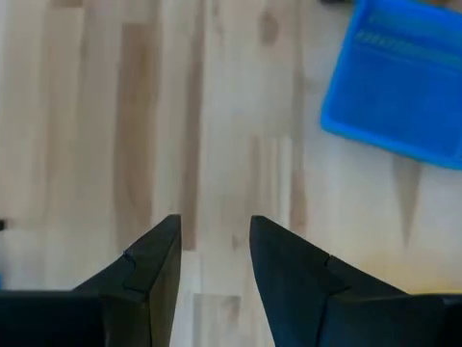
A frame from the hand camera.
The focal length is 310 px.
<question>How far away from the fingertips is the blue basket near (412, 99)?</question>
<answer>295 millimetres.</answer>
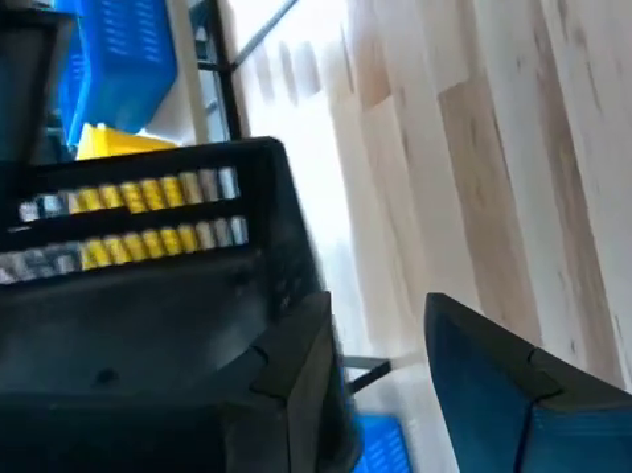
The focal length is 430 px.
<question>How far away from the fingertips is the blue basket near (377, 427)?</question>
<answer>329 millimetres.</answer>
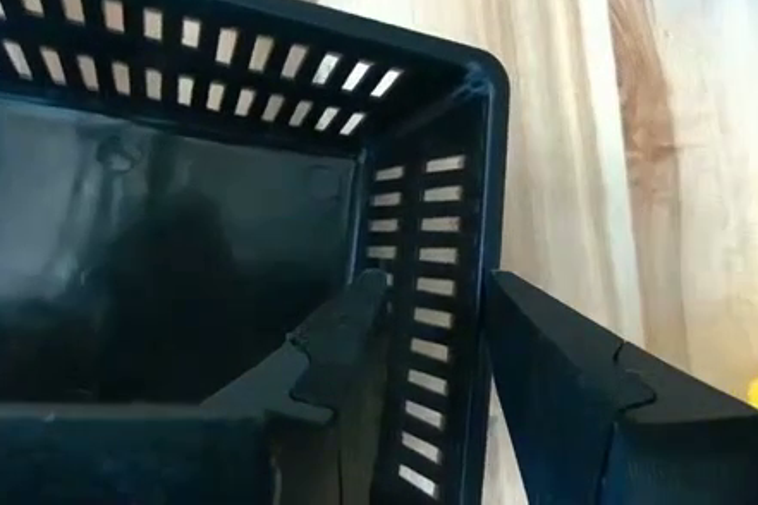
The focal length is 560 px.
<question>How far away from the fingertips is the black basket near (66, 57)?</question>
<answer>95 millimetres.</answer>
